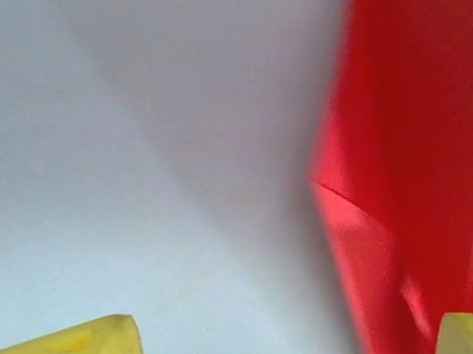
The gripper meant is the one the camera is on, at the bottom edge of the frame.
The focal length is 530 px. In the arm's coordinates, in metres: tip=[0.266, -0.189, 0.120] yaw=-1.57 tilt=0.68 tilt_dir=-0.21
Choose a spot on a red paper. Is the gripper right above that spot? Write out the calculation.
Red paper: at (468, 197)
Going straight down, the gripper lands at: (242, 300)
Gap right in the image ≈ 0.072 m
Gap up in the image ≈ 0.034 m
Image right, in the arm's axes = (cos(yaw), sin(yaw)) = (cos(-1.57), sin(-1.57)) = (0.001, -1.000)
Image up, in the arm's axes = (-sin(yaw), cos(yaw)) = (1.000, 0.001)
Move = gap right × image right + gap up × image up = 0.072 × (0.001, -1.000) + 0.034 × (1.000, 0.001) = (0.034, -0.072) m
Goal = tip + move = (0.266, -0.189) + (0.034, -0.072) = (0.300, -0.261) m
Length of the move = √(0.034² + (-0.072)²) = 0.080 m
Lined up (within 0.02 m)? 0.080 ≥ 0.02, so no
